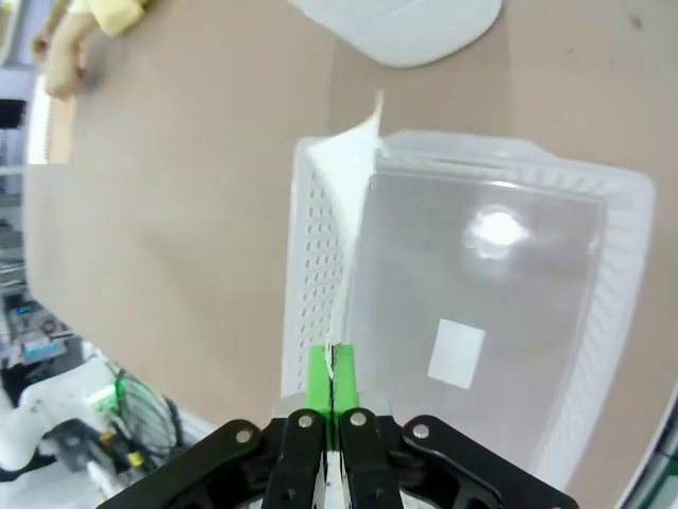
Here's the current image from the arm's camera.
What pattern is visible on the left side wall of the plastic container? Rows of small perforations.
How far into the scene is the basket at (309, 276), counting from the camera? 11 in
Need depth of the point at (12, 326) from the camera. 85 in
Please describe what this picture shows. A robotic gripper with green fingertips is positioned over a tan tabletop at a translucent white plastic container, with a thin white sheet-like item at the fingertips and laboratory-like equipment in the background.
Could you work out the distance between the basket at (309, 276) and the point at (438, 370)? 5 in
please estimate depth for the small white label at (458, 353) 11 in
